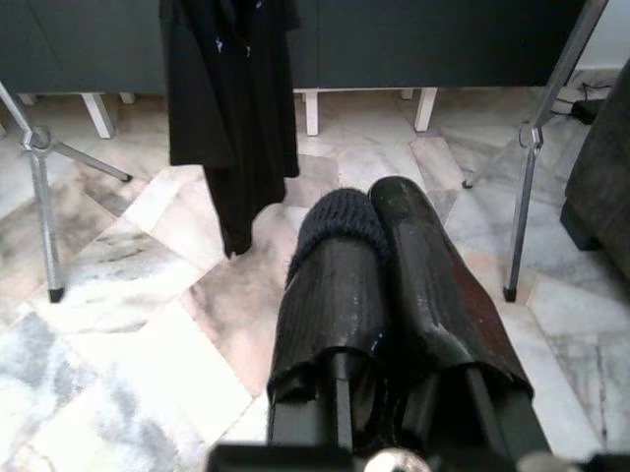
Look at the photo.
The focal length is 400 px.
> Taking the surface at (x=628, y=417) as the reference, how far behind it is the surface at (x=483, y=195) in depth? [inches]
16.4 in.
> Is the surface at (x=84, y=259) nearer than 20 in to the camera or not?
No.
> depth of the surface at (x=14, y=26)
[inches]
40.7 in.
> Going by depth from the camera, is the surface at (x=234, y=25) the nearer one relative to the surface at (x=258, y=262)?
Yes.
